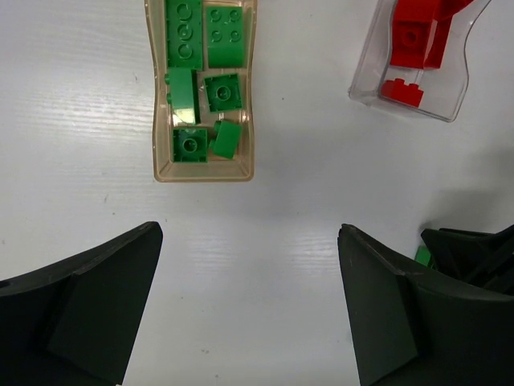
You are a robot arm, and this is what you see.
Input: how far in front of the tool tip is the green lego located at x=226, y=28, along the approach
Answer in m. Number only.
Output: 0.20
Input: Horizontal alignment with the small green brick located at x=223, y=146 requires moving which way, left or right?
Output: left
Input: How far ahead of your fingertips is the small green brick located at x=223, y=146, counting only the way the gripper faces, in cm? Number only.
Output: 13
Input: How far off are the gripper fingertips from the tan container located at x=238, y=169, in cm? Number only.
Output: 14
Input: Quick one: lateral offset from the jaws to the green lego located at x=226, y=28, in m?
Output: left 0.02
